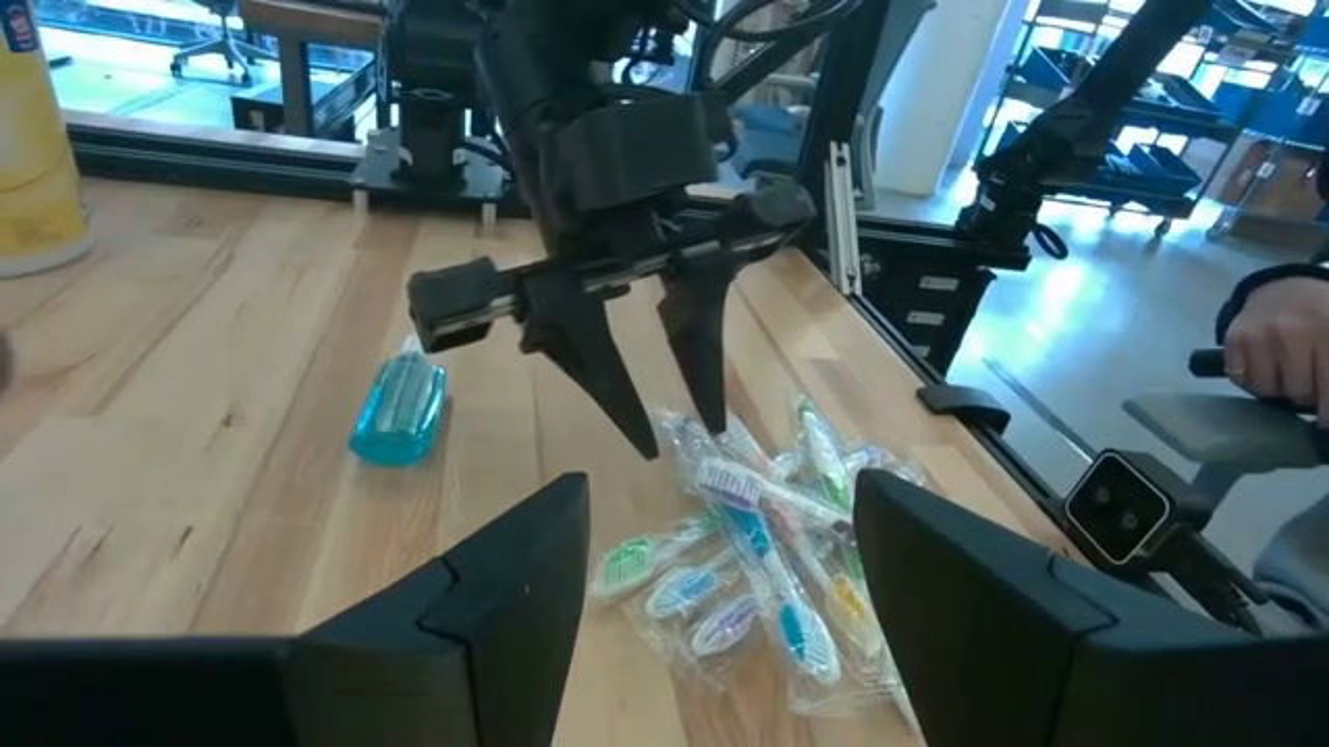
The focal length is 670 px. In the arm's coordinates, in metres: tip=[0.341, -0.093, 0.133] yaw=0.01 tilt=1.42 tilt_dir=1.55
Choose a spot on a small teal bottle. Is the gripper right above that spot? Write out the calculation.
Small teal bottle: at (395, 436)
Spot straight below the gripper: below the picture
Error right in the picture ≈ -0.116 m
Error up in the picture ≈ 0.169 m
Picture right, in the arm's axes = (cos(yaw), sin(yaw)) = (cos(0.01), sin(0.01)) = (1.000, 0.010)
Picture up, in the arm's axes = (-sin(yaw), cos(yaw)) = (-0.010, 1.000)
Move = error right * picture right + error up * picture up = -0.116 * (1.000, 0.010) + 0.169 * (-0.010, 1.000) = (-0.118, 0.168) m
New position = tip + move = (0.341, -0.093) + (-0.118, 0.168) = (0.223, 0.075) m
Distance to move = sqrt((-0.118)^2 + 0.168^2) = 0.205 m
Lined up (within 0.02 m)? 0.205 >= 0.02, so no
